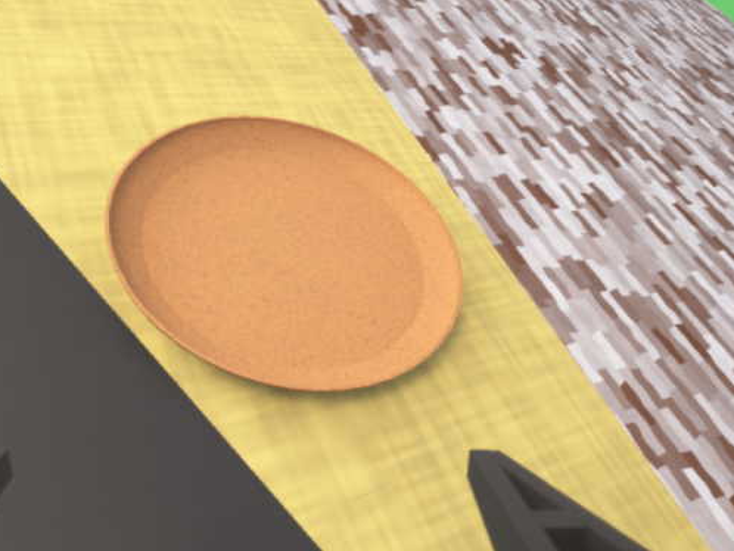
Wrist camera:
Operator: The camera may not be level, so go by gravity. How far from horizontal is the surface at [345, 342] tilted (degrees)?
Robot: Approximately 0 deg
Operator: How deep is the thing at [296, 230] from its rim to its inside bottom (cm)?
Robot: Approximately 0.9 centimeters
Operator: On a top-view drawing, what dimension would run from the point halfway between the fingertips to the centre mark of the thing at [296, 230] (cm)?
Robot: Approximately 14.7 centimeters
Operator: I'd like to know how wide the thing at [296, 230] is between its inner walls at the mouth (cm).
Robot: Approximately 15.1 centimeters
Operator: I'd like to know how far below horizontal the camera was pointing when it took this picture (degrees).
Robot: Approximately 45 deg
